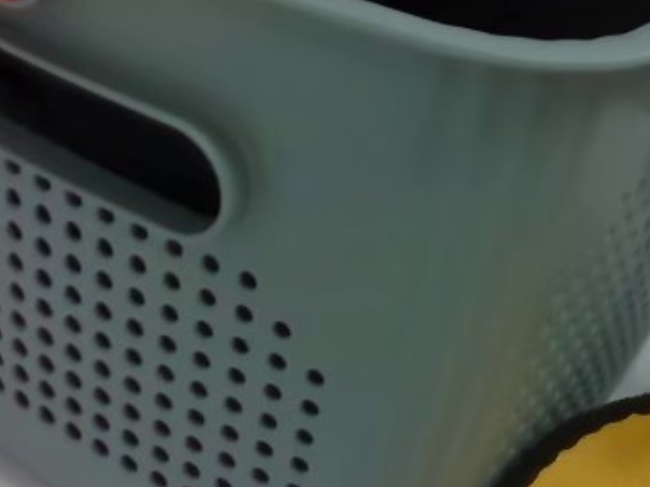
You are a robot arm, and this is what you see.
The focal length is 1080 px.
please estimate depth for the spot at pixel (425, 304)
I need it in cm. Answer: 24.1 cm
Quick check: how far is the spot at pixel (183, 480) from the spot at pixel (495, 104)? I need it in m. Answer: 0.158 m
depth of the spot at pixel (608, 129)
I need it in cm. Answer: 23.4 cm
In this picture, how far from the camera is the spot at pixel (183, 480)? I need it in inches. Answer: 12.3 in
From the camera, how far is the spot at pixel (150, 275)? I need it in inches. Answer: 10.7 in
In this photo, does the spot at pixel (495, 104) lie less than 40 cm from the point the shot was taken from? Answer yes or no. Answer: yes
